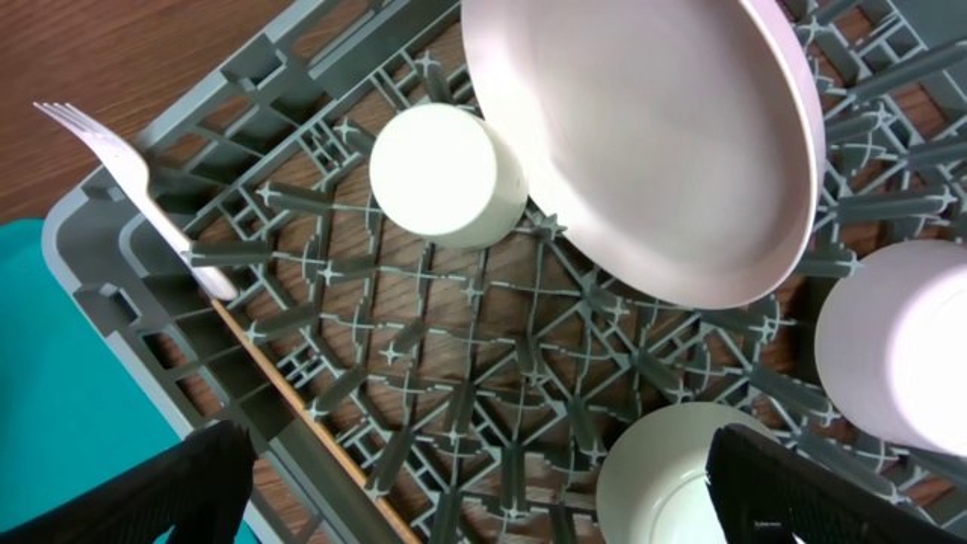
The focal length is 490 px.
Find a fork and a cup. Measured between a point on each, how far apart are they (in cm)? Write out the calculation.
Fork: at (118, 156), depth ≈ 24.0 cm
Cup: at (447, 182), depth ≈ 21.0 cm
Offset across the image ≈ 16.6 cm
Depth offset = 24.0 - 21.0 = 3.0 cm
Total distance = sqrt(offset across the image^2 + depth offset^2) = sqrt(16.6^2 + 3.0^2) = 16.9 cm
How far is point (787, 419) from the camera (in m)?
0.323
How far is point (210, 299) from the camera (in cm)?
33.9
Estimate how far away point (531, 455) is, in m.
0.339
